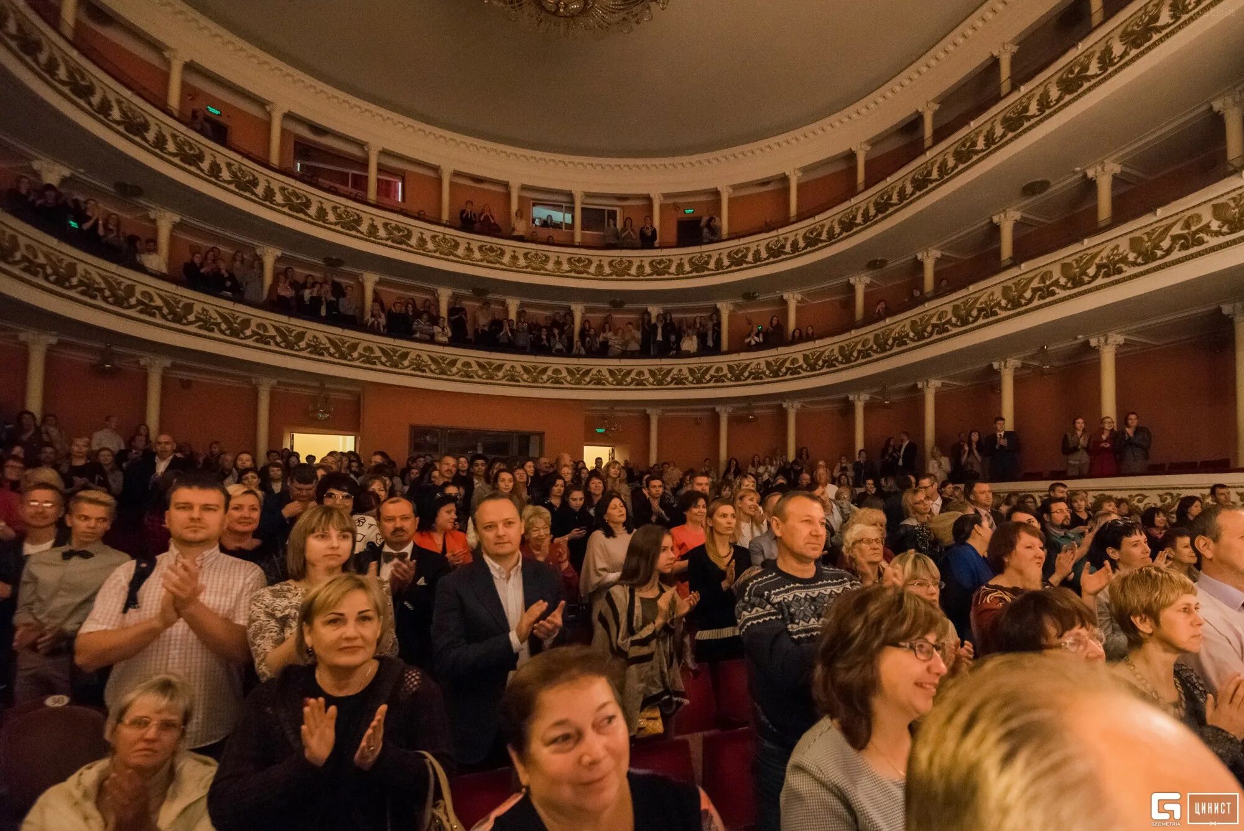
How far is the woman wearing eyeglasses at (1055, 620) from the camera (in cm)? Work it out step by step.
Opposite edges: (994, 624), (1103, 636)
Real size ≈ 32.0 cm
Size in the image = √((1103 − 994)² + (636 − 624)²) = 110 px
Focal length ≈ 680 px
Distance = focal length × real size ÷ size in the image = 680 × 32.0 ÷ 110 = 197.8 cm
